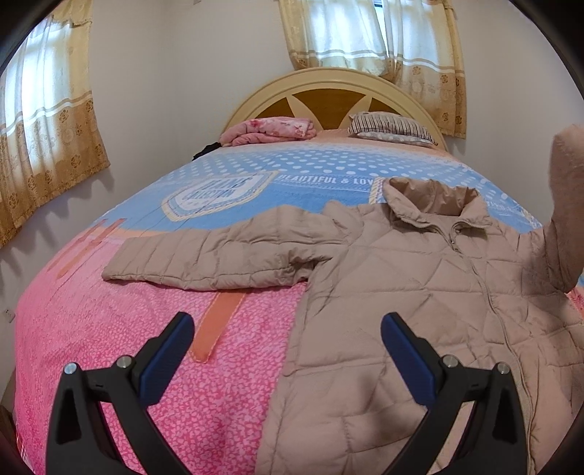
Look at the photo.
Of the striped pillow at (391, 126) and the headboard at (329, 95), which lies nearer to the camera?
The striped pillow
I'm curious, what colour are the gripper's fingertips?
They are black or very dark grey.
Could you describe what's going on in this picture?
A beige jacket is spread out on a bed with a colourful patterned cover, with one sleeve stretched out to the side. Behind it are a rounded headboard and windows with patterned curtains. Dark gripper fingers reach in from the bottom of the view.
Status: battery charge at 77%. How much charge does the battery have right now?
The battery is at 77%.
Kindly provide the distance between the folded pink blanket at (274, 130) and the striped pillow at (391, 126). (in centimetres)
76.5 centimetres
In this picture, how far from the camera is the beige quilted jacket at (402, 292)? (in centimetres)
20.6 centimetres
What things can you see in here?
Bed, beige jacket, striped pillow, pink bundled fabric, headboard, curtains, gripper fingers.
